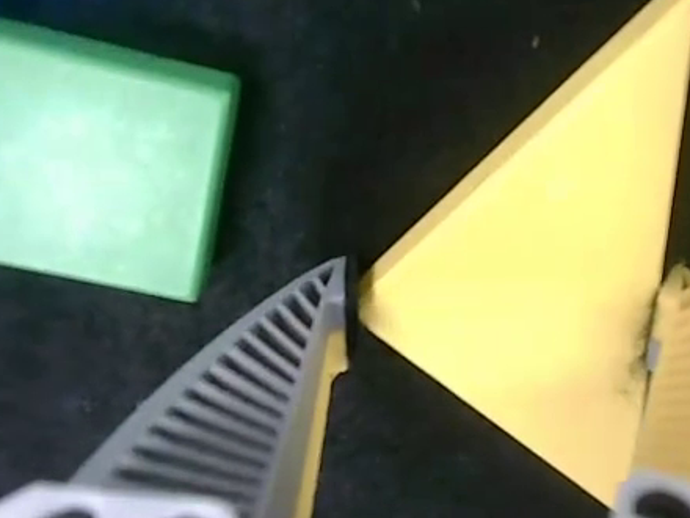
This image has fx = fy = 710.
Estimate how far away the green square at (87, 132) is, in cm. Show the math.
Actual size ≈ 3.3 cm
Edges: (60, 274), (105, 45)
Size in the image = sqrt((105 - 60)^2 + (274 - 45)^2) = 233 px
Distance from the camera = focal length * actual size / size in the image = 710 * 3.3 / 233 = 10.1 cm
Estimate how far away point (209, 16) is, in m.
0.094
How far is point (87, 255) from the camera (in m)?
0.099
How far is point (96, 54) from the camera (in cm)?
9.0
